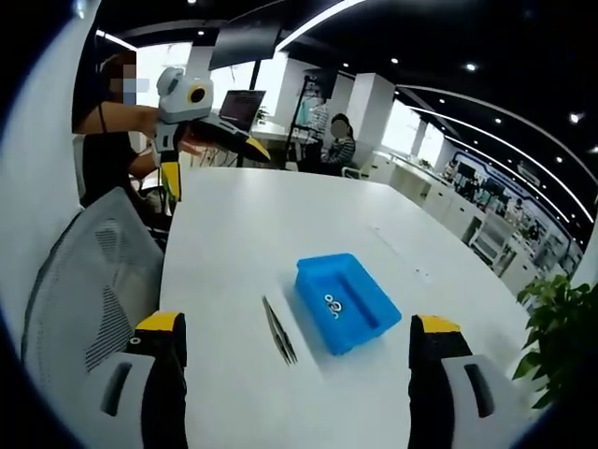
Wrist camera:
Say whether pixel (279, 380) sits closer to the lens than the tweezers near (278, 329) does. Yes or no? yes
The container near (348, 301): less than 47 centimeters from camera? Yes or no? yes
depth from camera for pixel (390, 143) about 485.4 centimeters
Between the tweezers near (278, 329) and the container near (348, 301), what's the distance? about 14.1 centimeters
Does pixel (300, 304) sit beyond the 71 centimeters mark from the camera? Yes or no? no
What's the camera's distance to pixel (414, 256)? about 53.0 centimeters
